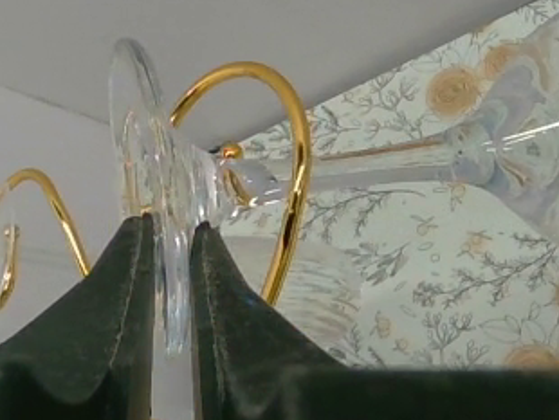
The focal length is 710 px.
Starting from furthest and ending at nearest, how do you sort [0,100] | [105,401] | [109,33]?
[0,100] > [109,33] > [105,401]

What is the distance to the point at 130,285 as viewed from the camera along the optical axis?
0.105 meters

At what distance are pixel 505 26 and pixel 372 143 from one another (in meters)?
0.128

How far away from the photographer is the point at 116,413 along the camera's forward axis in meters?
0.076

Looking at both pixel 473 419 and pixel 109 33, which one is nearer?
pixel 473 419

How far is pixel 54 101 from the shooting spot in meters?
0.567

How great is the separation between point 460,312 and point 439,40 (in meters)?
0.203

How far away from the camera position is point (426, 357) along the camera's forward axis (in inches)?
19.82

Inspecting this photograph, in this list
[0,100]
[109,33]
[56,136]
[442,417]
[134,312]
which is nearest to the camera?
[442,417]

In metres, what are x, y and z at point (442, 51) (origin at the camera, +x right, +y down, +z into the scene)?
(0.121, -0.119, 0.543)

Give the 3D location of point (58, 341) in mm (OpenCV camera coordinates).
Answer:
(-26, 16, 83)

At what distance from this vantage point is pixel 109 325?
0.295 ft

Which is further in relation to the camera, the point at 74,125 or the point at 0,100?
the point at 74,125

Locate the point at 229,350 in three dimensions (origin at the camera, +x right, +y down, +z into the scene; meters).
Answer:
(-0.006, 0.016, 0.084)

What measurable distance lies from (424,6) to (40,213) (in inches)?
12.88

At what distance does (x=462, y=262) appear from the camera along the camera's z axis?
1.643ft

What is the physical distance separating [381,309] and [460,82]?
174 millimetres

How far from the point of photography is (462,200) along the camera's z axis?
0.510 m

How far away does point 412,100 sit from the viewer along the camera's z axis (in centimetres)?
55.2

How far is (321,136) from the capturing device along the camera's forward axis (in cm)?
60.0

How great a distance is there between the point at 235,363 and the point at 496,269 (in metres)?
0.432

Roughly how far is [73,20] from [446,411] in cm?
48.8

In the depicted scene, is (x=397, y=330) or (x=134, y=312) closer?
(x=134, y=312)
